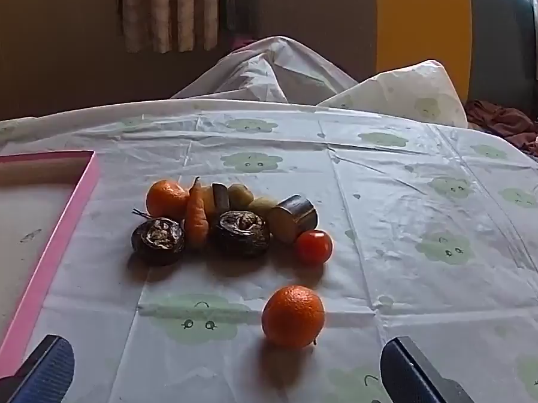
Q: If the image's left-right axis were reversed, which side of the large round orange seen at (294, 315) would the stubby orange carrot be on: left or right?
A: Right
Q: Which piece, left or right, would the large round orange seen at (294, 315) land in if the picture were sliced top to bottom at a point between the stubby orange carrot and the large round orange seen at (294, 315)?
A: Right
